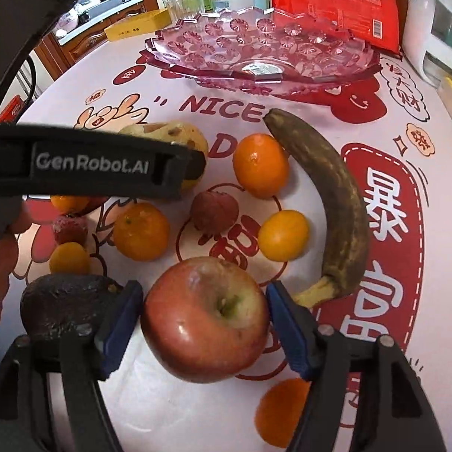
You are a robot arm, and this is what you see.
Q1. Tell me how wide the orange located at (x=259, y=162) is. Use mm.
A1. Around 43 mm

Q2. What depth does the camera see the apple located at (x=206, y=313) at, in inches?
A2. Around 3.6 in

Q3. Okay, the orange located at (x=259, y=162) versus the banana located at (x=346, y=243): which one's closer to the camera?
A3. The banana

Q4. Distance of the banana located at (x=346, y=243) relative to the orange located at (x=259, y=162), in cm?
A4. Around 7.6 cm

